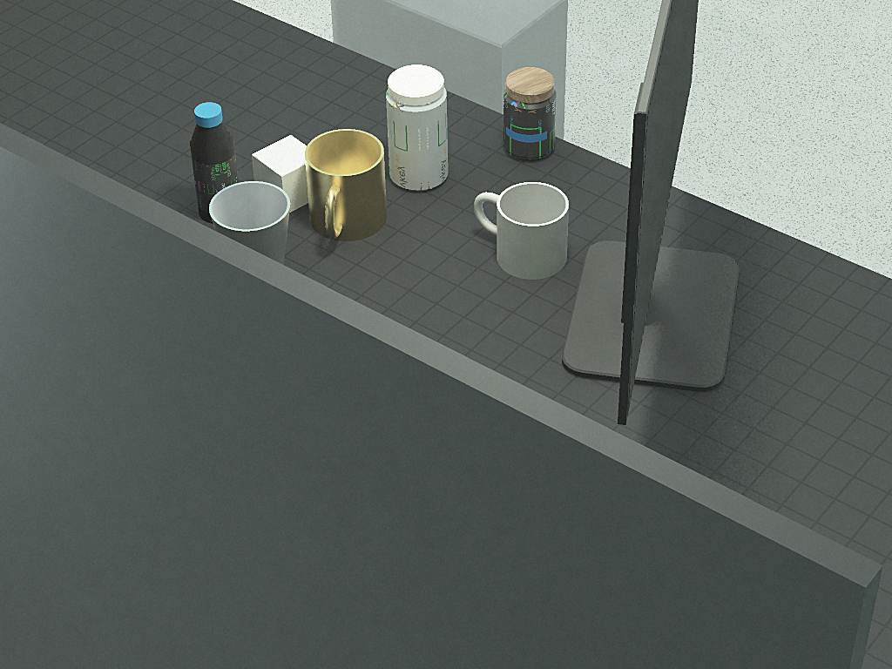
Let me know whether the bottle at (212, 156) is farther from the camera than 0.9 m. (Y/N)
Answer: Y
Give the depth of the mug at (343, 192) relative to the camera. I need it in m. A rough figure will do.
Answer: 2.1
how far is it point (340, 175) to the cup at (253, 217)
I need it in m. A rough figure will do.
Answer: 0.1
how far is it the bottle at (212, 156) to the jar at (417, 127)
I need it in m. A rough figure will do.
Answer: 0.2
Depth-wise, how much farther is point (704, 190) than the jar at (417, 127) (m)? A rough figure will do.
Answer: 1.5
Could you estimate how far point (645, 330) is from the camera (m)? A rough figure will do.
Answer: 2.0
